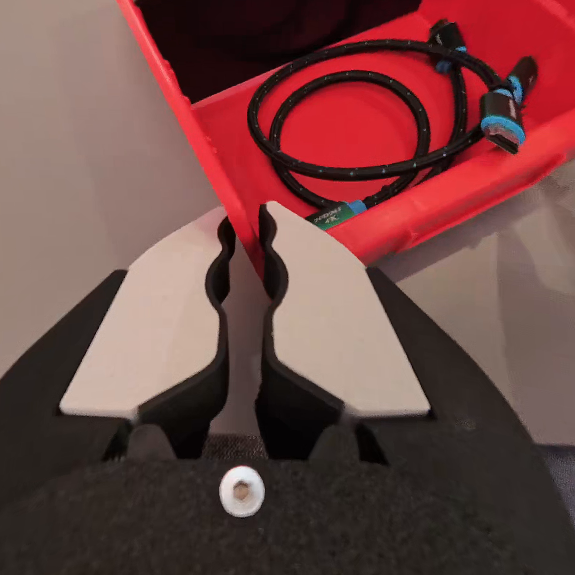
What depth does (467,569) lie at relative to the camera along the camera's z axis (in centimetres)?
5.0

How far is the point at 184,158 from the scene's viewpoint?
0.213 m

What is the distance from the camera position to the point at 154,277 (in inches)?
3.51

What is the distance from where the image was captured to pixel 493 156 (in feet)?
0.502

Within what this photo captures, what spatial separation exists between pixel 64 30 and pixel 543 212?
0.348 meters

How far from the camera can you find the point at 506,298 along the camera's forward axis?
200 mm

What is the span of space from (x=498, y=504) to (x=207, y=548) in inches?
1.60

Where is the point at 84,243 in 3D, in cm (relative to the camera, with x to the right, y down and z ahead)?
(-11.6, -2.6, 19.4)

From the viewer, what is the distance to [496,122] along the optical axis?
149mm

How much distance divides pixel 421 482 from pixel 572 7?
0.241 metres

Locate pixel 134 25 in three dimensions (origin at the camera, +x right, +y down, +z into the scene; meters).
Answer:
(-0.059, -0.101, 0.121)

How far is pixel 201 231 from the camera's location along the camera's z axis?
0.105 meters

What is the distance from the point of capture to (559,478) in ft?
0.870

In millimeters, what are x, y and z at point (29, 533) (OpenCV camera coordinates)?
(-32, 30, 46)

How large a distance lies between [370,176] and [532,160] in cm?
6.2

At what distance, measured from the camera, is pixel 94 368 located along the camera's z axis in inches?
2.70
